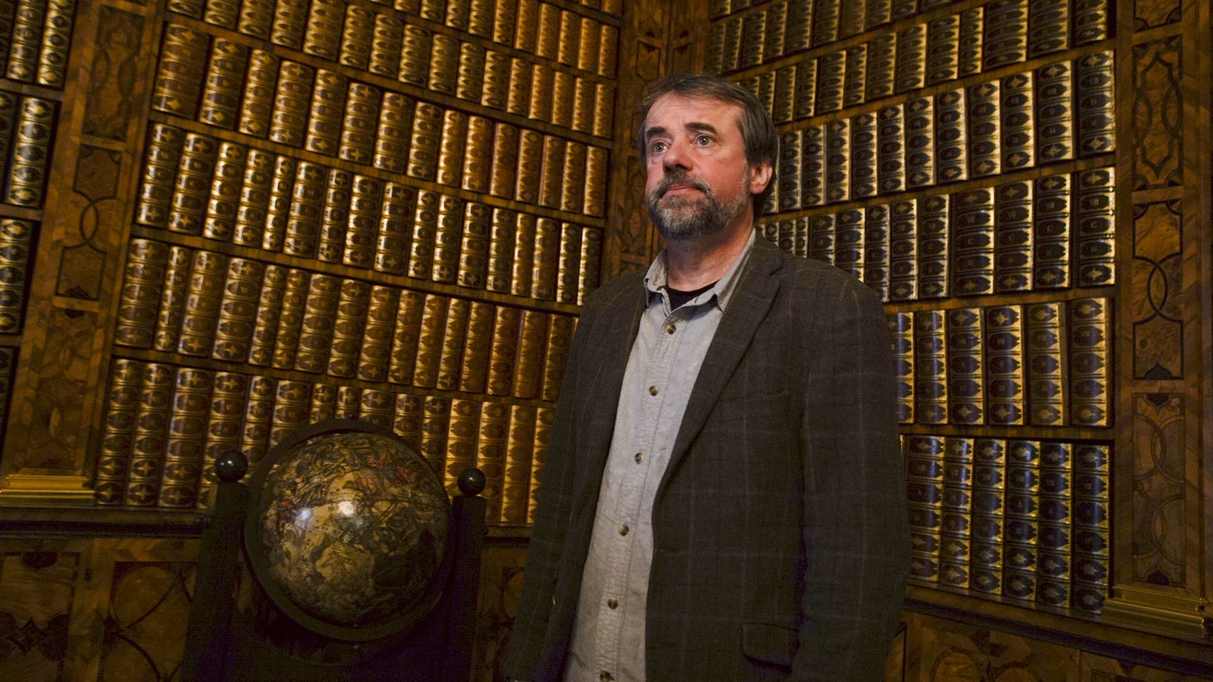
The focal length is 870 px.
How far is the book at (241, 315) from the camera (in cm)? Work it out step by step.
Edge pixels: (248, 260), (228, 360)
Real span ≈ 37.3 cm
Span in the image = √((248 - 228)² + (360 - 260)²) = 102 px
Distance from the camera = focal length · real span / span in the image = 870 · 37.3 / 102 = 318.1 cm
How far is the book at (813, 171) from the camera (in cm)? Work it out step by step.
Edge pixels: (813, 126), (813, 206)
Real span ≈ 31.7 cm
Span in the image = 206 - 126 = 80 px
Distance from the camera = focal length · real span / span in the image = 870 · 31.7 / 80 = 344.7 cm
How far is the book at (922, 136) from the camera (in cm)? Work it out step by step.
Edge pixels: (919, 97), (920, 186)
Real span ≈ 32.3 cm
Span in the image = √((920 - 919)² + (186 - 97)²) = 89 px
Distance from the camera = focal length · real span / span in the image = 870 · 32.3 / 89 = 315.7 cm
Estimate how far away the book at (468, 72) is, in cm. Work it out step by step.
Edge pixels: (473, 44), (468, 100)
Real span ≈ 23.7 cm
Span in the image = √((473 - 468)² + (100 - 44)²) = 56 px
Distance from the camera = focal length · real span / span in the image = 870 · 23.7 / 56 = 368.2 cm
